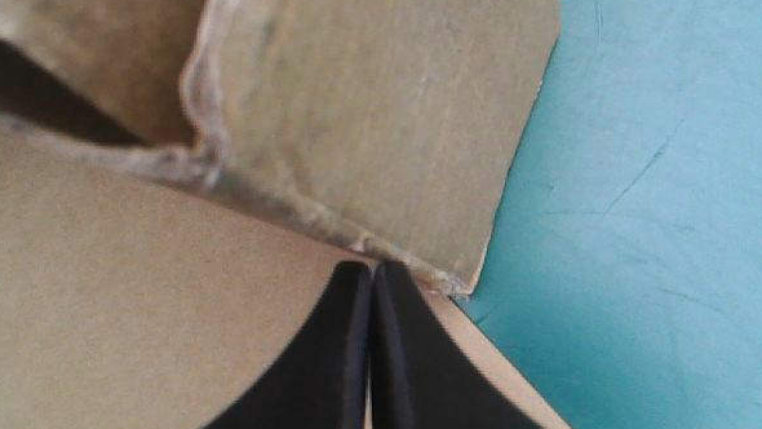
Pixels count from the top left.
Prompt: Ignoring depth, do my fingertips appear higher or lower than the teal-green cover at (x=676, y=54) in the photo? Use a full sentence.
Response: The fingertips are lower in the photo.

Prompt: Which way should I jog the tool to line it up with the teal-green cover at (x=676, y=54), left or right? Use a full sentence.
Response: Horizontally, the teal-green cover at (x=676, y=54) is offset from the gripper to the right.

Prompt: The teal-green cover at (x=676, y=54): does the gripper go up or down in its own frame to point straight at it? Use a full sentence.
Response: In the gripper's own frame, pointing straight at the teal-green cover at (x=676, y=54) requires the gripper to move up.

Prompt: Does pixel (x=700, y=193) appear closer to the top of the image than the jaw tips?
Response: Yes.

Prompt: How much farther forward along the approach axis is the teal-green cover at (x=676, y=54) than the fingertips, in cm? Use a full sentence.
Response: The forward distance from the fingertips along the gripper's axis to the teal-green cover at (x=676, y=54) is 11.2 cm.

